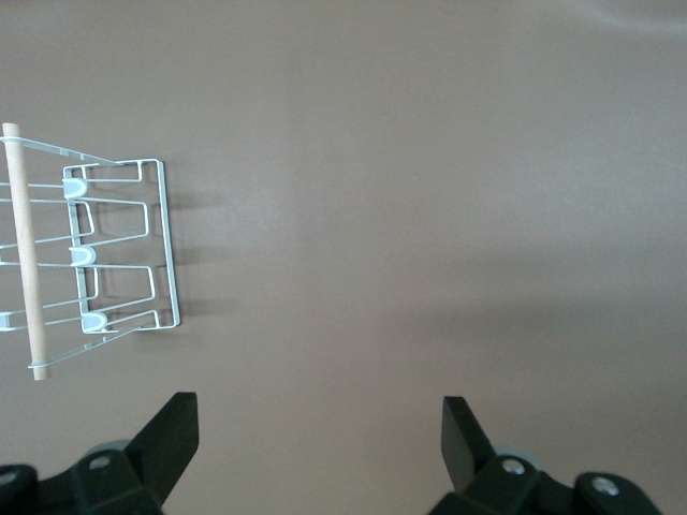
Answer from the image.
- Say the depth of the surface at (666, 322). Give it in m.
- about 0.550 m
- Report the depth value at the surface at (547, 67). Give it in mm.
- about 532 mm
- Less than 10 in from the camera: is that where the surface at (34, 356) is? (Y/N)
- N
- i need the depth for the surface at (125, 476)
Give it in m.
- about 0.099 m
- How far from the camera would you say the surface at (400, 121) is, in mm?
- about 543 mm
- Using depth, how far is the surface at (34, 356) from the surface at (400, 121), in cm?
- about 48.6 cm
